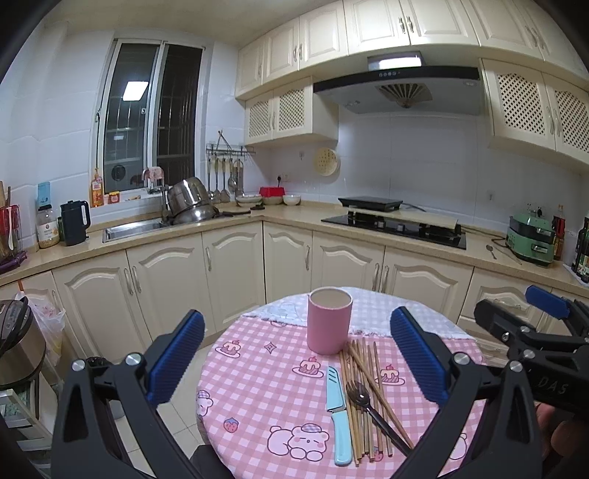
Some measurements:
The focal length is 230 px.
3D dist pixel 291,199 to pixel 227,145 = 729 millimeters
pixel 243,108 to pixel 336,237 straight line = 1497 millimeters
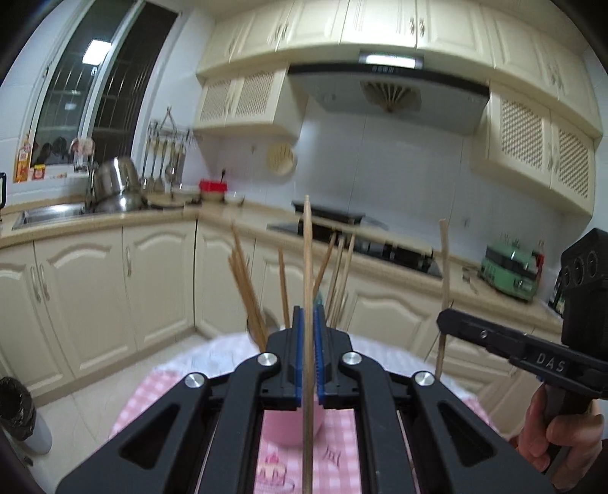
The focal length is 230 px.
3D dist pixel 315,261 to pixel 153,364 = 1033 millimeters
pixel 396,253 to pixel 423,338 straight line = 409 millimeters
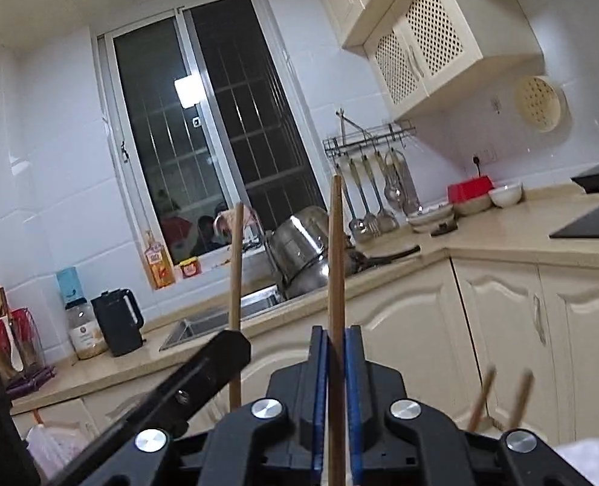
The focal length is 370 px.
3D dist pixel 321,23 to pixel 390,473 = 1976 millimeters
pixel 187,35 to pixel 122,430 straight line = 1992 millimeters
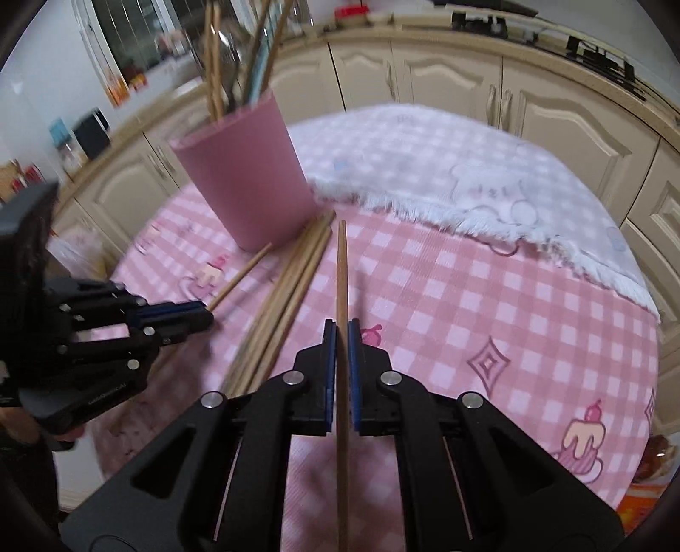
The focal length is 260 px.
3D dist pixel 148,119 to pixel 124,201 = 361 millimeters
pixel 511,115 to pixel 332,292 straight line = 643 millimeters
